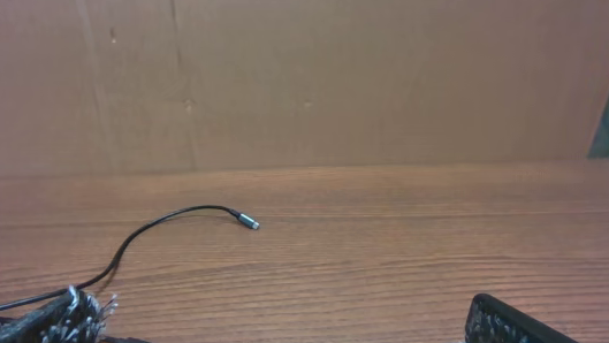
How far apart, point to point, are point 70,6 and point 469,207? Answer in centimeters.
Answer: 62.6
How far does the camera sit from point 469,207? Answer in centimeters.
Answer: 50.2
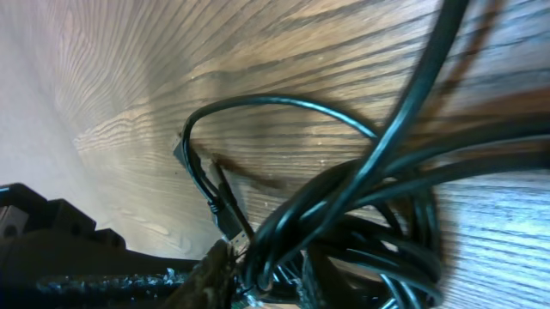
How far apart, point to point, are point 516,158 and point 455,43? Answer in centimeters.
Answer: 3.7
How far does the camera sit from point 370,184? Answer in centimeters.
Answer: 9.5
